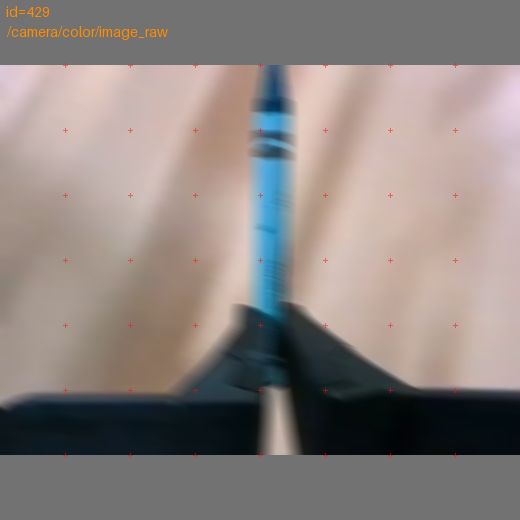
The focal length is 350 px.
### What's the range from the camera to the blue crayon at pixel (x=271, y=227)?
approx. 9.4 centimetres

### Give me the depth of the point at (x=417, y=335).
approx. 21.0 centimetres

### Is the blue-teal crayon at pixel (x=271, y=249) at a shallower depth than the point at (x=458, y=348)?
yep

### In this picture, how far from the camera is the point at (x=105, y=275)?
approx. 15.4 centimetres

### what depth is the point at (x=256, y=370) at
approx. 6.5 centimetres

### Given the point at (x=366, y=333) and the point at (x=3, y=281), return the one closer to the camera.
the point at (x=3, y=281)

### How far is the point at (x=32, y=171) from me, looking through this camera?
approx. 14.8 centimetres

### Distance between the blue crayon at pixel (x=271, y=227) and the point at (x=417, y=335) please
approx. 15.5 centimetres

